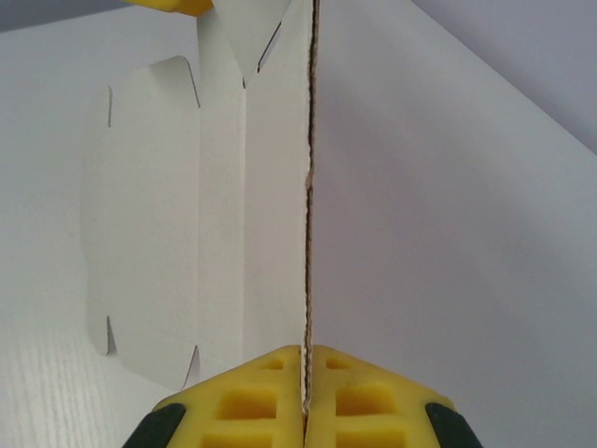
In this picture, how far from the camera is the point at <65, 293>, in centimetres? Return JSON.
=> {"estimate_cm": 30.4}
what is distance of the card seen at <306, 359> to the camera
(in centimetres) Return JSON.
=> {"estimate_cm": 7.6}
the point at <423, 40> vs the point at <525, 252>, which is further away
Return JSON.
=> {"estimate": "point at <423, 40>"}
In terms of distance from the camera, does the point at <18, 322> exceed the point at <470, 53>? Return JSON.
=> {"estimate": false}
